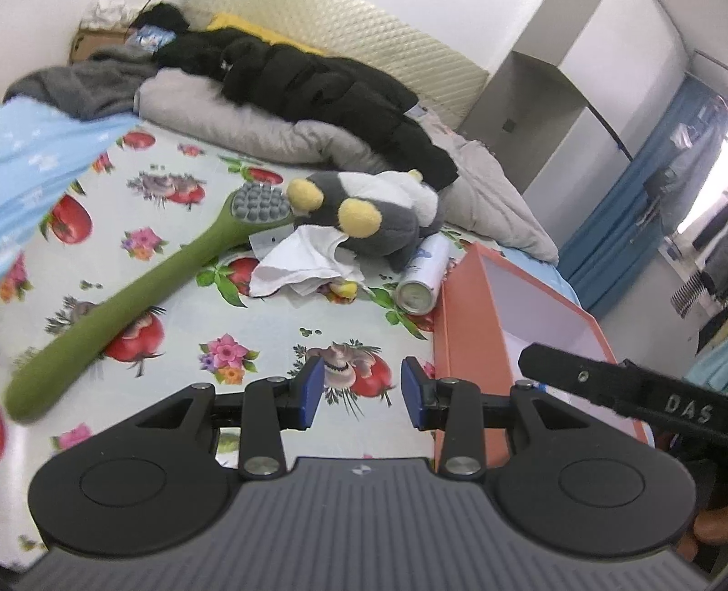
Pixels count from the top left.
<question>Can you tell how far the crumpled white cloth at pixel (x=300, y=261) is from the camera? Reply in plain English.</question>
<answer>The crumpled white cloth at pixel (x=300, y=261) appears at a camera distance of 40.8 cm.</answer>
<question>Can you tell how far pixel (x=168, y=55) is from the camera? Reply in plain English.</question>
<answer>Pixel (x=168, y=55) appears at a camera distance of 65.9 cm.</answer>
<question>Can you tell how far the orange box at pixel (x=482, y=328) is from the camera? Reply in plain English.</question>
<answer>The orange box at pixel (x=482, y=328) appears at a camera distance of 36.3 cm.</answer>
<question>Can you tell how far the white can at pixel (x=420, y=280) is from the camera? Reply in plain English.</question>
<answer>The white can at pixel (x=420, y=280) appears at a camera distance of 46.6 cm.</answer>
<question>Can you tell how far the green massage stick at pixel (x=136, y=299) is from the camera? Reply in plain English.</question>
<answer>The green massage stick at pixel (x=136, y=299) appears at a camera distance of 26.7 cm.</answer>
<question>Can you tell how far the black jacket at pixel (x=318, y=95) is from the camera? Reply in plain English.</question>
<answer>The black jacket at pixel (x=318, y=95) appears at a camera distance of 64.4 cm.</answer>
